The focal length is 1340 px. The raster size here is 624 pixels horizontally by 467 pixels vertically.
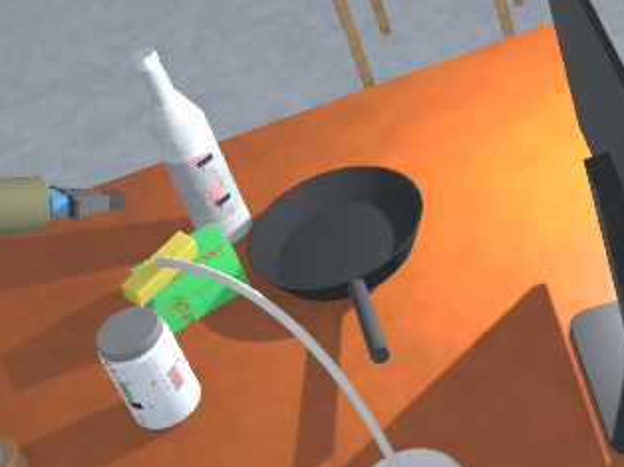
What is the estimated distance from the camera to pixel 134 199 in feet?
6.60

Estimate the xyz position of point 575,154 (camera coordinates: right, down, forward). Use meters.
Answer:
(0.348, -0.105, 1.760)

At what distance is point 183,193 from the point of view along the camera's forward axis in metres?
1.80

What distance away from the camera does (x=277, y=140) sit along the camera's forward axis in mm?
2010

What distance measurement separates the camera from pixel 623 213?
50.03 inches

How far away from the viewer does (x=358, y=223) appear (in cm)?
178.8

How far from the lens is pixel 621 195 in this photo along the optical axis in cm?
125.7

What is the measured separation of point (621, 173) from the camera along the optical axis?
1250 millimetres

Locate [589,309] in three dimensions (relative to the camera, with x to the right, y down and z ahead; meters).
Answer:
(0.317, 0.086, 1.524)

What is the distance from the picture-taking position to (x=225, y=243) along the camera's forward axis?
172.8cm

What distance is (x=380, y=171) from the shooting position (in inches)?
70.76

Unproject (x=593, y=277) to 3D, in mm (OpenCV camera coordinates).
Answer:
(333, 52, 1575)
